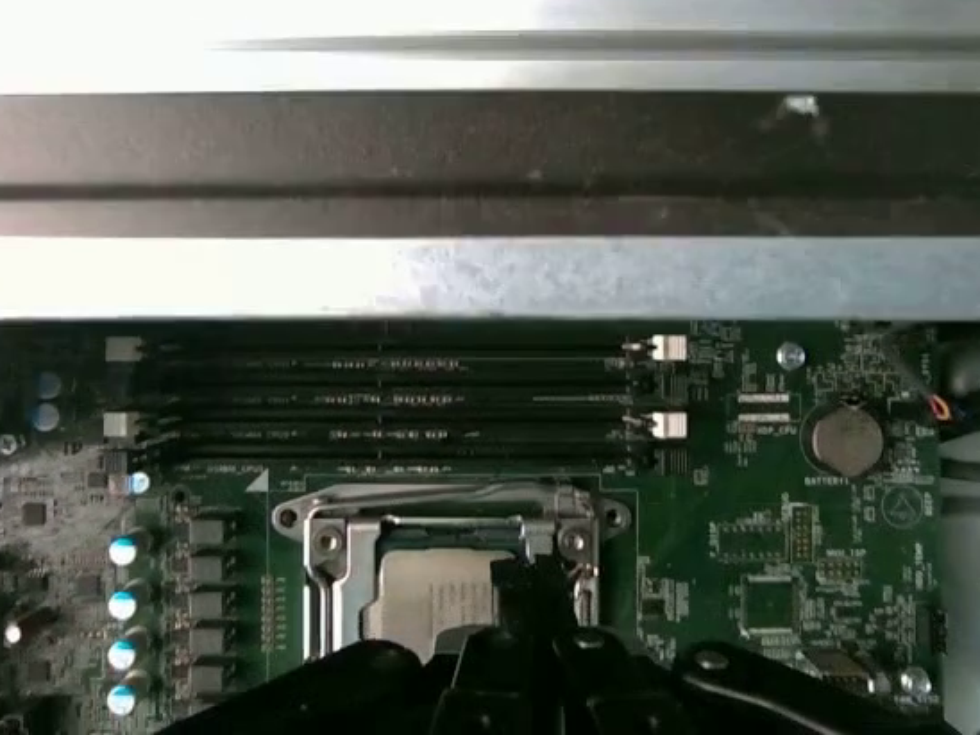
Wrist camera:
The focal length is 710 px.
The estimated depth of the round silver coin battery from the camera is 0.200 meters.
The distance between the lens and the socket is 0.197 meters.
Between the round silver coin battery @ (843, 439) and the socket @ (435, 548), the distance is 0.119 meters.
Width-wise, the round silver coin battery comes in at 0.021 meters.
